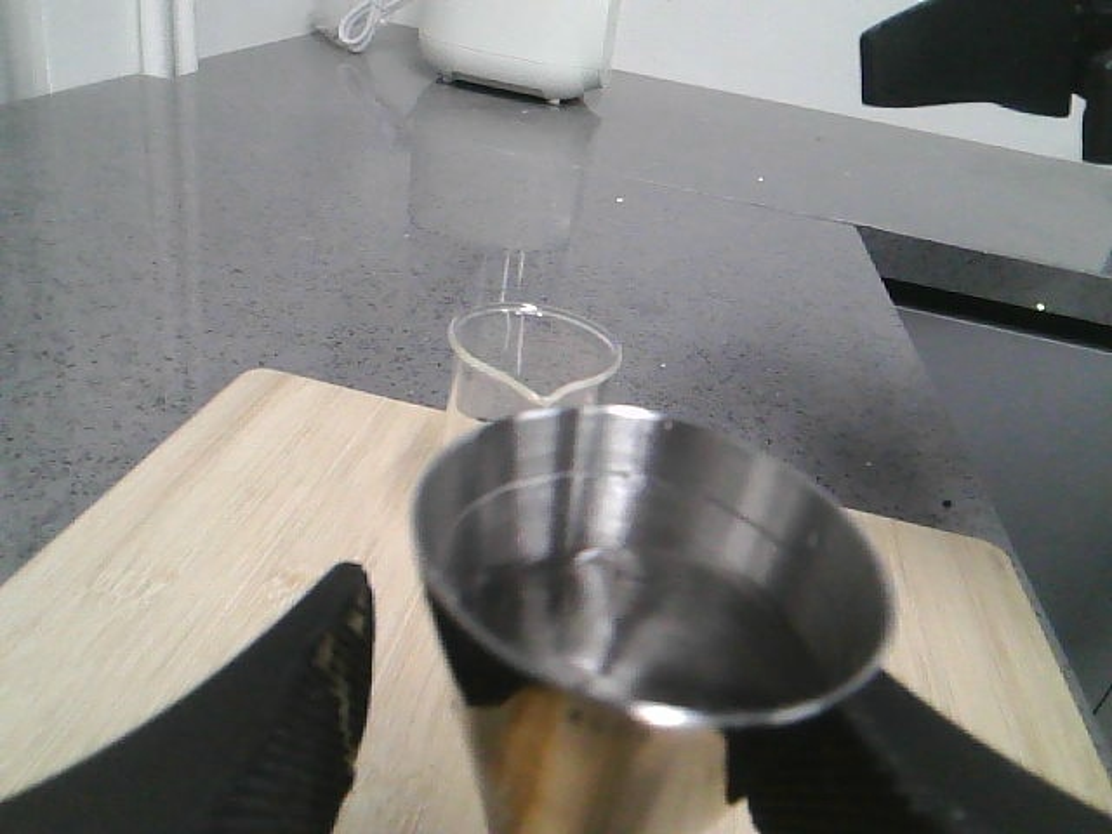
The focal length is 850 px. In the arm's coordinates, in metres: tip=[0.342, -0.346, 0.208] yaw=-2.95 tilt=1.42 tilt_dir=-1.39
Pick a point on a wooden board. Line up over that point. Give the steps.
Wooden board: at (287, 482)
Where the gripper would land: (554, 625)
Error right in the picture ≈ -0.070 m
Error up in the picture ≈ 0.126 m
Picture right, in the arm's axes = (cos(yaw), sin(yaw)) = (cos(-2.95), sin(-2.95)) = (-0.982, -0.190)
Picture up, in the arm's axes = (-sin(yaw), cos(yaw)) = (0.190, -0.982)
Move = error right × picture right + error up × picture up = -0.070 × (-0.982, -0.190) + 0.126 × (0.190, -0.982) = (0.093, -0.110) m
Target = tip + move = (0.342, -0.346) + (0.093, -0.110) = (0.435, -0.456) m
Length of the move = √(0.093² + (-0.110)²) = 0.144 m
Lined up already (within 0.02 m)? 0.144 ≥ 0.02, so no
